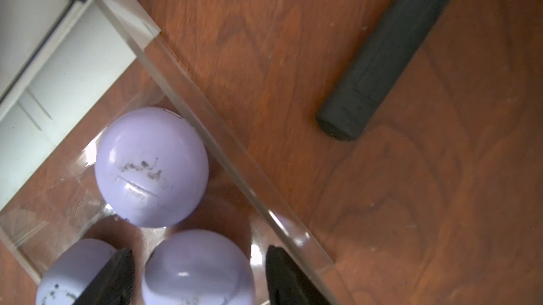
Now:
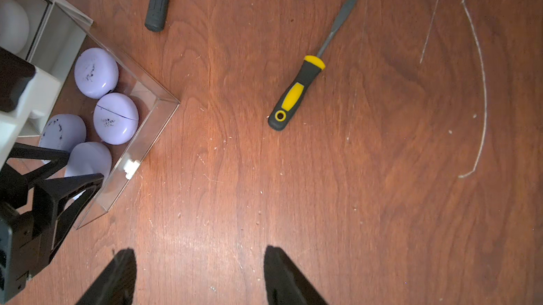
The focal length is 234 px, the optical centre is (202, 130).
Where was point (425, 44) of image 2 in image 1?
out of view
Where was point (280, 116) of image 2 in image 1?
out of view
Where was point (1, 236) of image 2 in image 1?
out of view
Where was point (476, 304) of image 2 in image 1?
out of view
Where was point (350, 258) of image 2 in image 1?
out of view
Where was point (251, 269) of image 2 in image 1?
out of view
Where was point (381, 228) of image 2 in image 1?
out of view
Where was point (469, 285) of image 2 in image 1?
out of view
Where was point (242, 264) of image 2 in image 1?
out of view
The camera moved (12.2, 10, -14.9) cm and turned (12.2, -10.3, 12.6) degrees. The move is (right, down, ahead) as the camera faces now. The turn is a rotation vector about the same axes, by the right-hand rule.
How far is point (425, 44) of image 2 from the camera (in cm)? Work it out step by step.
Same point in image 1: out of view, so can't triangulate
Depth by eye: about 16.8 cm
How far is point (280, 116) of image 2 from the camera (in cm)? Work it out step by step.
Same point in image 1: out of view, so can't triangulate
Depth by eye: about 19.2 cm
